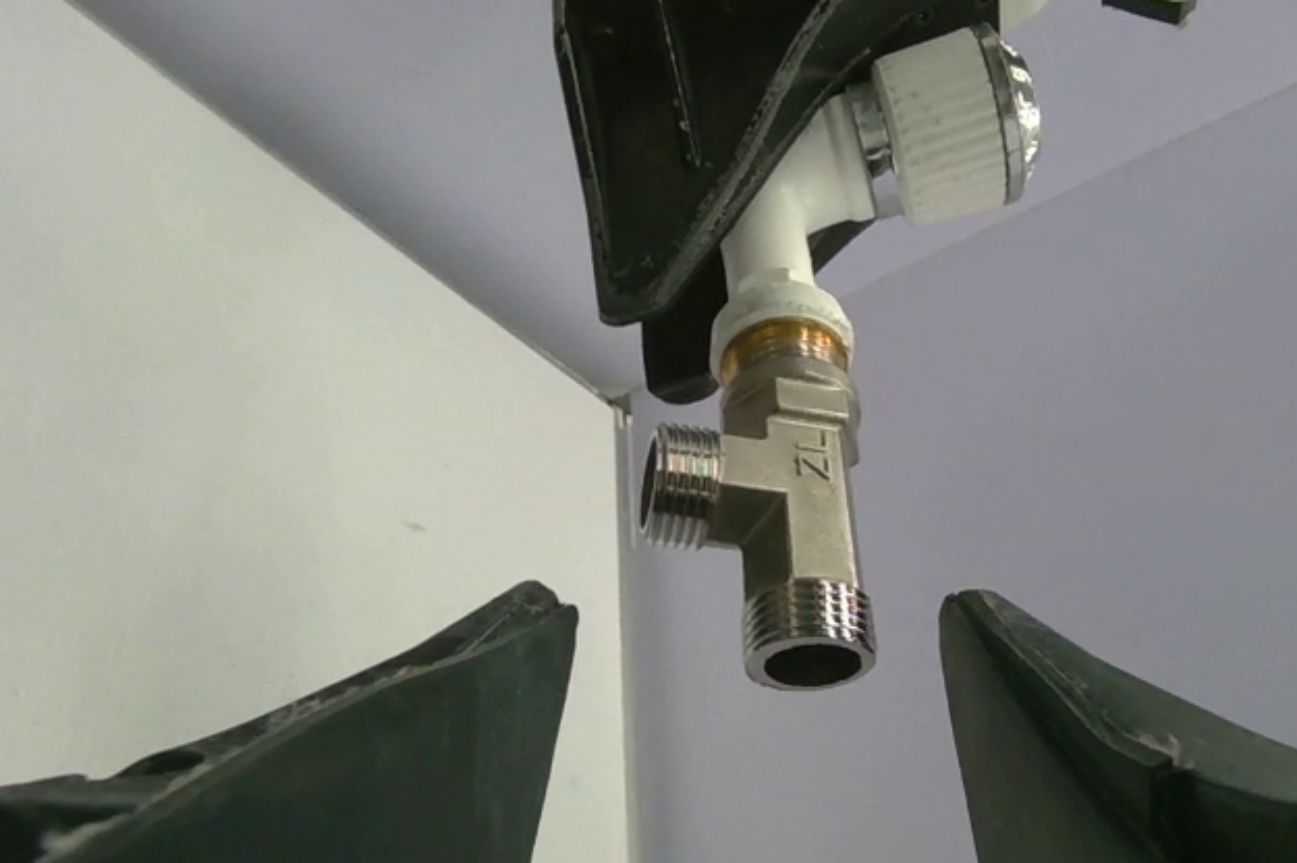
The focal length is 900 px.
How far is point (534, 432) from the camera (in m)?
0.90
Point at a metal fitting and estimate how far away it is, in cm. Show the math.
Position in the image: (748, 482)
Edges: (642, 514), (849, 500)
Size in pixels = sqrt((849 - 642)^2 + (514 - 500)^2) = 207 px
Actual size: about 3.4 cm
Depth = focal length * actual size / size in pixels = 900 * 3.4 / 207 = 14.8 cm
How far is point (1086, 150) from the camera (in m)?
0.84
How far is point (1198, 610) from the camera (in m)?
0.68
